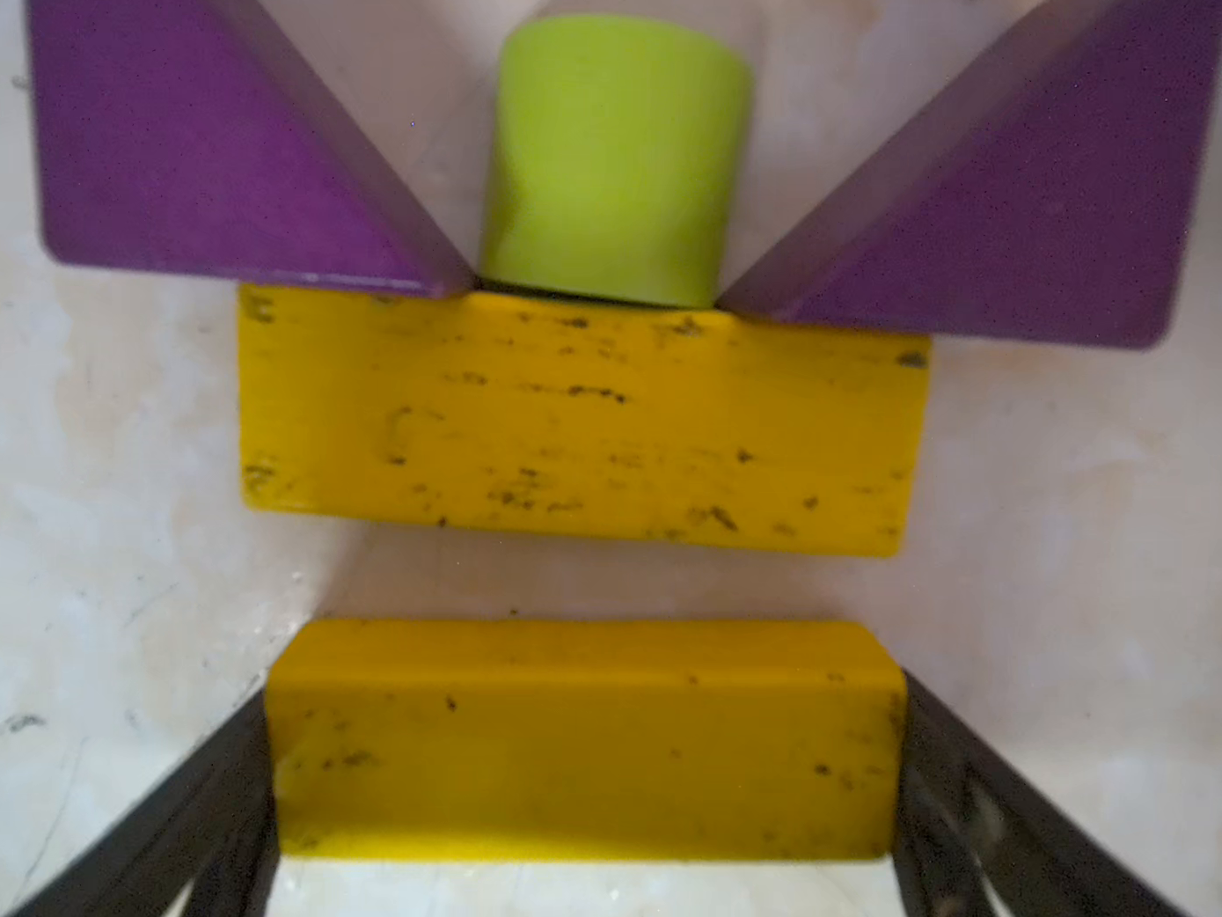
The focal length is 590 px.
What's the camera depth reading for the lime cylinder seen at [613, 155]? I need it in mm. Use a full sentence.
The camera is separated from the lime cylinder seen at [613, 155] by 70 millimetres.
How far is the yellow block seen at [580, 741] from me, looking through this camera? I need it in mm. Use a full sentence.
The yellow block seen at [580, 741] has a depth from the camera of 82 millimetres.
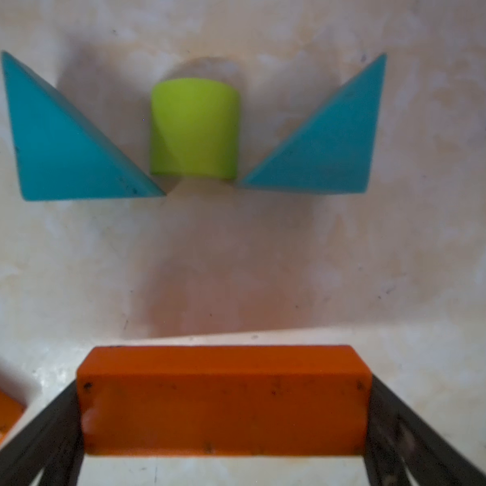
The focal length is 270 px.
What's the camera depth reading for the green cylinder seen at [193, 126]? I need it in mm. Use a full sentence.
The camera is separated from the green cylinder seen at [193, 126] by 97 millimetres.
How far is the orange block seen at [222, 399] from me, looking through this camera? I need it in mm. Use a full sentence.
The orange block seen at [222, 399] has a depth from the camera of 81 millimetres.
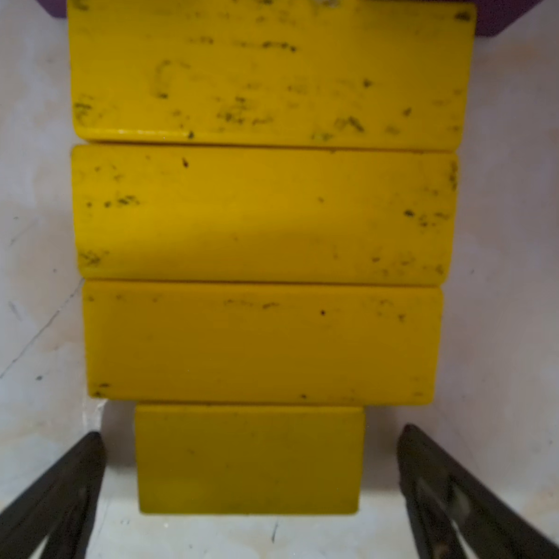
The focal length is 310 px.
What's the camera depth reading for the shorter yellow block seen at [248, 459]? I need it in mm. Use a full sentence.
The camera is separated from the shorter yellow block seen at [248, 459] by 84 millimetres.
